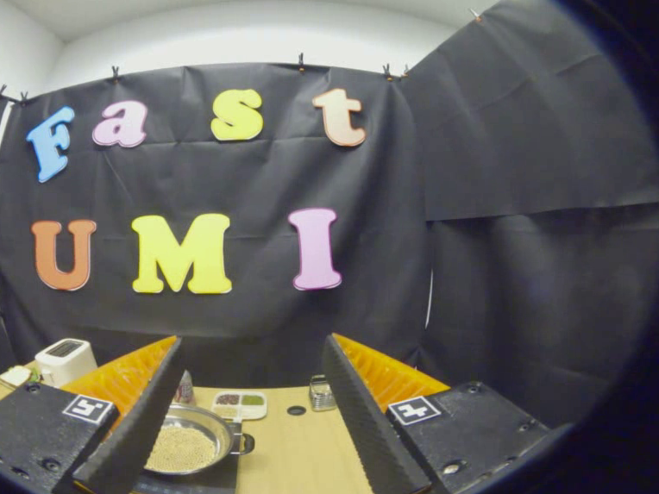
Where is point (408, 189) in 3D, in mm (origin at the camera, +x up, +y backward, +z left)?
(253, -1077, -330)

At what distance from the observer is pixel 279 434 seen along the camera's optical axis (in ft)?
1.84

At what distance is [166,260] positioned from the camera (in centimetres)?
85.5

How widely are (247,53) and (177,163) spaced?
0.78 metres

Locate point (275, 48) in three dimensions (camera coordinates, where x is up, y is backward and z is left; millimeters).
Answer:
(1144, -1065, 184)

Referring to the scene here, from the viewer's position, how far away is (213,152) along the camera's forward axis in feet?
3.06

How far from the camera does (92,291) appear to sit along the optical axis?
2.425 ft

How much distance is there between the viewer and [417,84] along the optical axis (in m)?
0.98

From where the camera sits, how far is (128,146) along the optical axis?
82.5 centimetres

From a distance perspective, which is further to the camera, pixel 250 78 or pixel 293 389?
pixel 250 78

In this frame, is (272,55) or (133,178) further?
(272,55)

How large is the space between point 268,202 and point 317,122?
43.8 cm

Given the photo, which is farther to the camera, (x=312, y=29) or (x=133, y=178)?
(x=312, y=29)

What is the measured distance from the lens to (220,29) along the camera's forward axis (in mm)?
1010

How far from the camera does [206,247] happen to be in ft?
2.96

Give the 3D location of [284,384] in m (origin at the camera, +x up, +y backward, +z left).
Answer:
(-0.586, -0.925, 0.133)

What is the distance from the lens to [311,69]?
1077 mm

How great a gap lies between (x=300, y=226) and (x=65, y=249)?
0.93 metres

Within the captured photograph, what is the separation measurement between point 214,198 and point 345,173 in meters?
0.50

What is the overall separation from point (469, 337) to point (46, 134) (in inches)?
77.64

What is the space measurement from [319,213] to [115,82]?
120.5 cm
